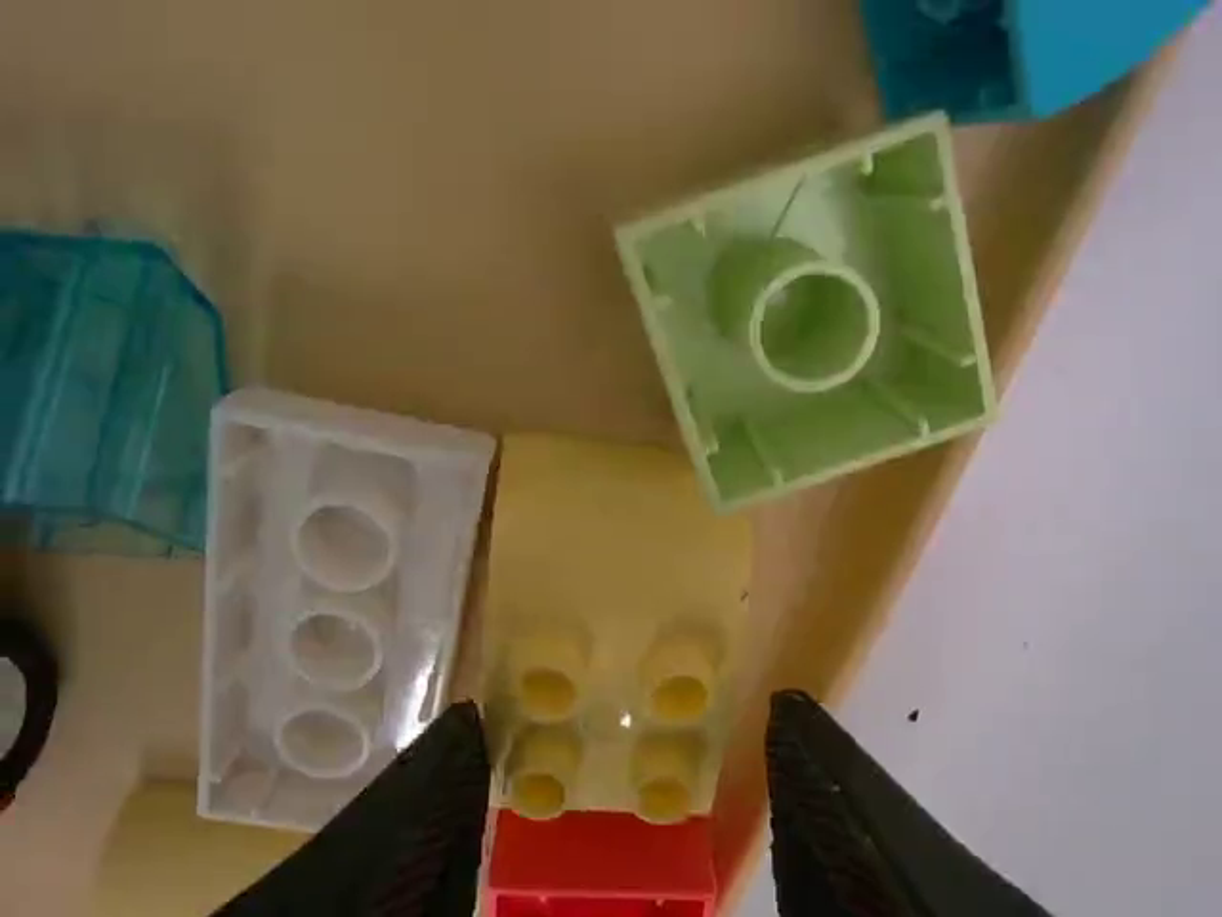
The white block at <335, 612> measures 3.3cm across.
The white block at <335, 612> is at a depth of 9.8cm.
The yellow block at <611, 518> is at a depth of 8.5cm.
